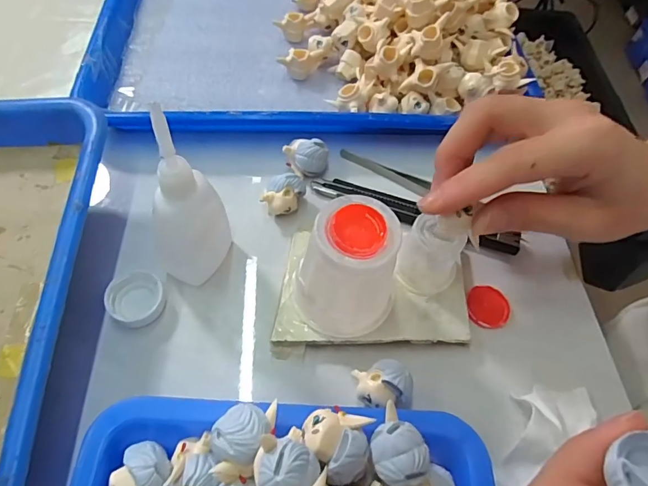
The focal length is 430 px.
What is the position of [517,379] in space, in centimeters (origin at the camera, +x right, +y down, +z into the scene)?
(10.3, 7.3, 23.7)

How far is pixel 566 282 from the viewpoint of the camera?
0.887 ft

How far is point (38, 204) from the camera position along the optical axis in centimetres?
24.1

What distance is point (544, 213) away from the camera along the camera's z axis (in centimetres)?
20.6

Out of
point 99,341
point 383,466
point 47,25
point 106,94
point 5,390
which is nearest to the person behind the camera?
point 383,466

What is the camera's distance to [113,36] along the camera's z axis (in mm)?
337

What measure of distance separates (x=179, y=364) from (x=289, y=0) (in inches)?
12.95

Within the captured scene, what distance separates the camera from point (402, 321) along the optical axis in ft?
0.787

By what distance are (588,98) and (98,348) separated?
803 millimetres

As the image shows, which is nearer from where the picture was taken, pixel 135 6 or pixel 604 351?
pixel 604 351

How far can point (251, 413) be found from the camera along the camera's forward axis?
179 mm

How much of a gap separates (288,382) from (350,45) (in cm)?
25.1

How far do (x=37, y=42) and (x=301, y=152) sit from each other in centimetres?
26.1

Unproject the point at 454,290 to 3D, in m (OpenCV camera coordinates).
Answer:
(0.074, 0.027, 0.253)

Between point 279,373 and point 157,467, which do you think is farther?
point 279,373

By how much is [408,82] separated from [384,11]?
0.060 m

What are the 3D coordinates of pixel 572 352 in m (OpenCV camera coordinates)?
(0.138, 0.061, 0.249)

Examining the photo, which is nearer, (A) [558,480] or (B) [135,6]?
(A) [558,480]

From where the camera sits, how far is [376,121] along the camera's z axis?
0.295 meters

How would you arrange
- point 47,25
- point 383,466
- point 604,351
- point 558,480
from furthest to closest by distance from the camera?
point 47,25 → point 604,351 → point 383,466 → point 558,480

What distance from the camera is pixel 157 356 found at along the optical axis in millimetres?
227

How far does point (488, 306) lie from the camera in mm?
257

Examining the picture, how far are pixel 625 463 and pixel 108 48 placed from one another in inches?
15.10
